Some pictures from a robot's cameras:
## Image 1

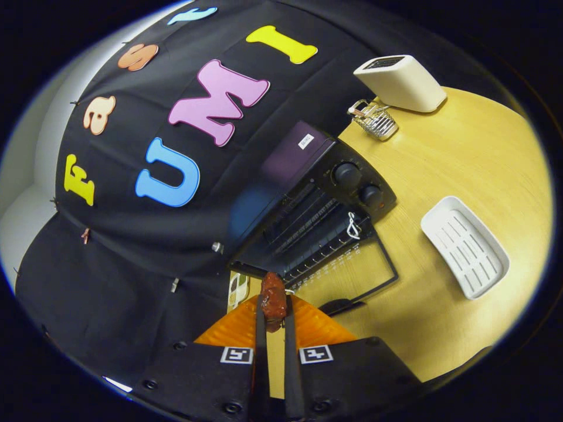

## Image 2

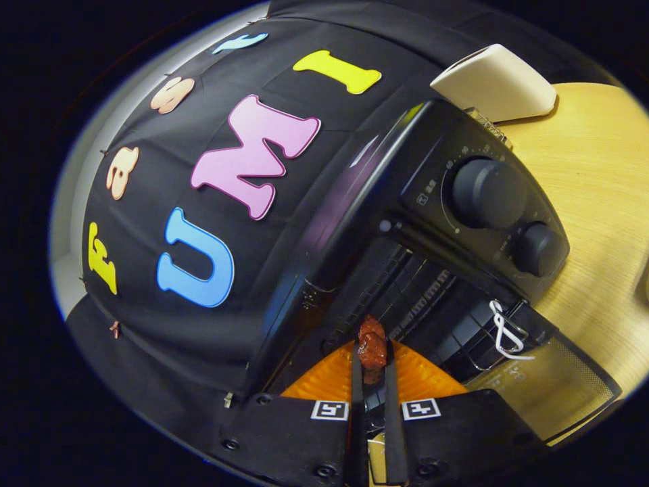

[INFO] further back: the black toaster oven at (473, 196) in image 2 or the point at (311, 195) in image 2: The point at (311, 195) in image 2
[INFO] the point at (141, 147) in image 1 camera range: 642 mm
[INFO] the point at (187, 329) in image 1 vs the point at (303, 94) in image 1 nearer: The point at (303, 94) in image 1
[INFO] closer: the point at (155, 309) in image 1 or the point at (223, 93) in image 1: The point at (223, 93) in image 1
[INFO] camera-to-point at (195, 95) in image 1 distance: 563 mm
